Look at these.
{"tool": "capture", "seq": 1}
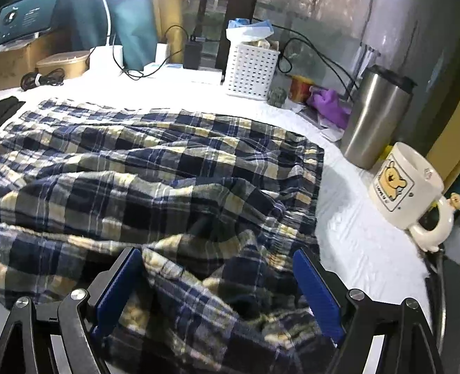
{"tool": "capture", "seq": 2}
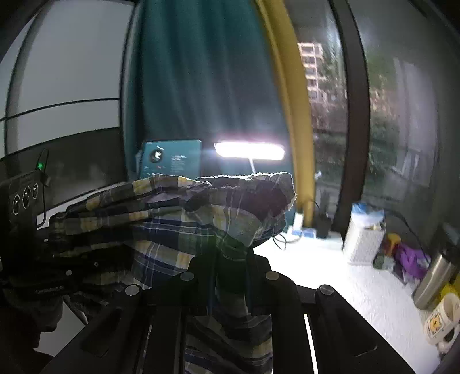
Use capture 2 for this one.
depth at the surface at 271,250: 482mm
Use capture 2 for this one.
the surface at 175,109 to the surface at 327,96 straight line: 556mm
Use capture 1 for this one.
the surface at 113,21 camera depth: 343mm
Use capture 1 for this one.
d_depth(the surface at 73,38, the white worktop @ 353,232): 172mm
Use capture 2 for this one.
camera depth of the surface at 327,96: 432mm
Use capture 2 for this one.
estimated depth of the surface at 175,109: 615mm
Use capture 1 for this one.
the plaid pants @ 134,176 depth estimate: 152mm
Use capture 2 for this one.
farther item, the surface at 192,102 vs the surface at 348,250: the surface at 192,102
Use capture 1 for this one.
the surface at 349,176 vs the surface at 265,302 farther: the surface at 349,176
